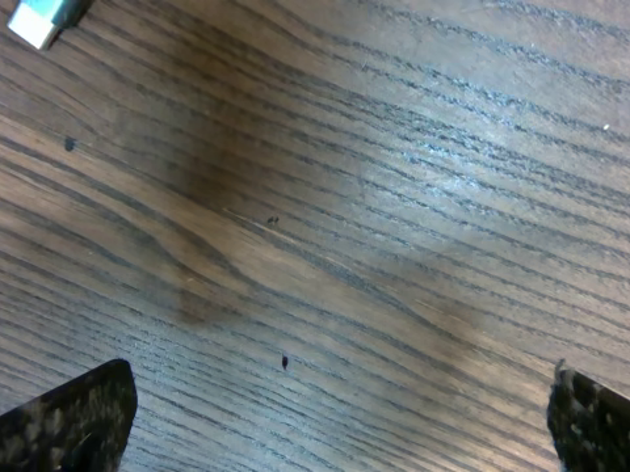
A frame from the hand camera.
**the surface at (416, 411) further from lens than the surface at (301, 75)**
Yes.

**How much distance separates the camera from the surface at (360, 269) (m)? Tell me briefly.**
The depth is 0.116 m.

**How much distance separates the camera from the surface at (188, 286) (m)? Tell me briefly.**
It's about 0.116 m away.

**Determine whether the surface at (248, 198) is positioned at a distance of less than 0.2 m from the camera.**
Yes.

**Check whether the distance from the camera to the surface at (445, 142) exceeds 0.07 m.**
Yes.

